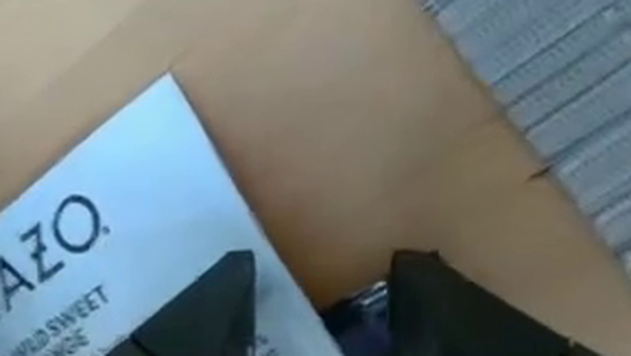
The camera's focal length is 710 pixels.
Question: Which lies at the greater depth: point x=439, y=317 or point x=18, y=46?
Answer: point x=18, y=46

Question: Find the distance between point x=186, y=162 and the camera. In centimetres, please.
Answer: 11.5

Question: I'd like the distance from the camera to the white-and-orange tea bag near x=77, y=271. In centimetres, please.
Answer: 12.1

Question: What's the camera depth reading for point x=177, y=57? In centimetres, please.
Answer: 11.5

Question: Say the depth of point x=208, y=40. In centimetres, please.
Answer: 11.3

